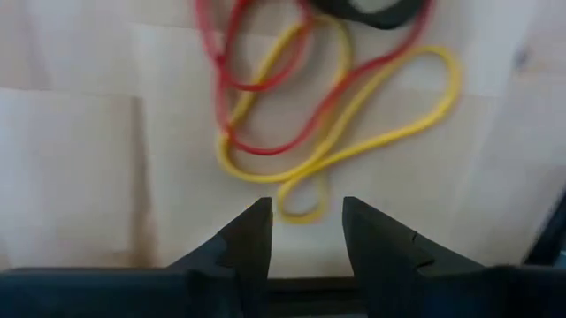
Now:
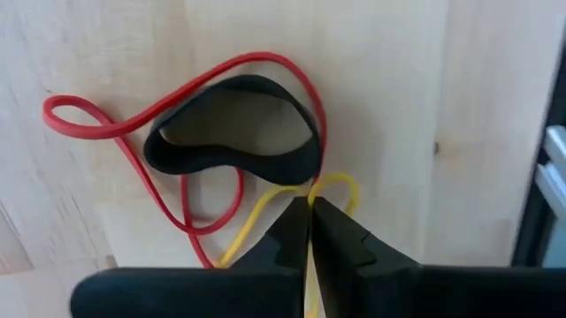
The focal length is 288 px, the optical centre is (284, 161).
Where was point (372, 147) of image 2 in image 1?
[455, 36]
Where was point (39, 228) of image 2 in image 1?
[62, 35]
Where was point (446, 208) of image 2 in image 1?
[504, 136]
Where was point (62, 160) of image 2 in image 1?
out of view
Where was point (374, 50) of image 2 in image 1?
out of view
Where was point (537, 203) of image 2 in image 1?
out of view
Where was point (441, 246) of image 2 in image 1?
[485, 181]
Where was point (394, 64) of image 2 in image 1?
out of view
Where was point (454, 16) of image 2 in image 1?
out of view
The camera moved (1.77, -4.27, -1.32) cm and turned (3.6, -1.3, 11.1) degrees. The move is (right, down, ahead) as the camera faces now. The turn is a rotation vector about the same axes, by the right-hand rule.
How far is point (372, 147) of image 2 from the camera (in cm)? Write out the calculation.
Match in image 1: (455, 36)
Lens distortion: small
Corrected for the turn = (455, 36) rotated by (-3.6, 1.3, -11.1) degrees = (434, 25)
Shift in y = 25 − 147 = -122 px
Pixels from centre = 25 − 161 = -136 px
Depth = (focal length × move down − pixels from centre × move ahead) / shift = (288 × (-4.27) − (-136) × (-1.32)) / (-122) = (-1229.76 − 179.52) / (-122) = -1409.28 / (-122) = 11.6 cm
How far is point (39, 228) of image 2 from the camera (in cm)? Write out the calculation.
Match in image 1: (62, 35)
Lens distortion: small
Corrected for the turn = (62, 35) rotated by (-3.6, 1.3, -11.1) degrees = (59, 100)
Shift in y = 100 − 228 = -128 px
Pixels from centre = 100 − 161 = -61 px
Depth = (focal length × move down − pixels from centre × move ahead) / shift = (288 × (-4.27) − (-61) × (-1.32)) / (-128) = (-1229.76 − 80.52) / (-128) = -1310.28 / (-128) = 10.2 cm
